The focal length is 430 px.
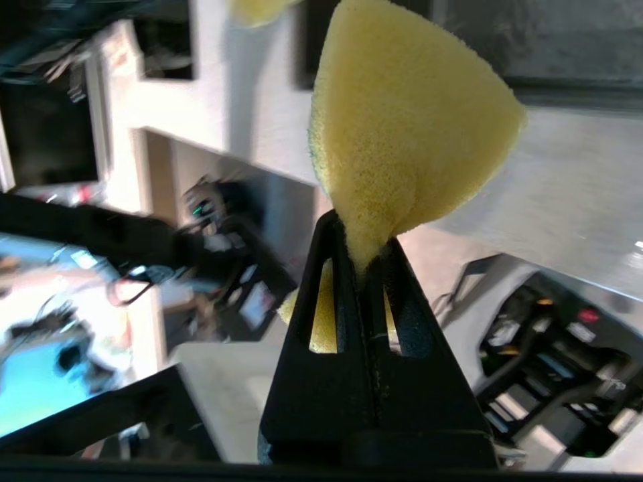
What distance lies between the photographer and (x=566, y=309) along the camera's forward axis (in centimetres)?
91.6

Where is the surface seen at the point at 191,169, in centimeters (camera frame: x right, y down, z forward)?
(-96.5, -52.5, 315.8)

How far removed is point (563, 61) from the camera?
1.434 feet

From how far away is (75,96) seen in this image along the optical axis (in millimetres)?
1186

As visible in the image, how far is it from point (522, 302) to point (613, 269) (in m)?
0.817

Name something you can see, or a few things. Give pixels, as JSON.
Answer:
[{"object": "sponge", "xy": [404, 126]}]

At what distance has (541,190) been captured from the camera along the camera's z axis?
0.915 feet

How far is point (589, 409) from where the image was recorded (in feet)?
3.220

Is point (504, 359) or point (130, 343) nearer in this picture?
point (504, 359)

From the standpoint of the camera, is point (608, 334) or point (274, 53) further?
point (608, 334)

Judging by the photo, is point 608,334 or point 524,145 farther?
point 608,334

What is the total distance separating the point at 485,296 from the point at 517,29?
2.392ft

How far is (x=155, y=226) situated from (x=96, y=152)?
3.003 ft

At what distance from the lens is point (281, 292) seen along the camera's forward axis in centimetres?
58.8

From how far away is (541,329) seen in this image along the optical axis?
0.979 metres

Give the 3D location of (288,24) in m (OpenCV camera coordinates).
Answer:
(-0.038, -0.240, 0.475)

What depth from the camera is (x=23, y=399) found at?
176.78 inches

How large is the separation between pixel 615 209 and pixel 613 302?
0.715 meters
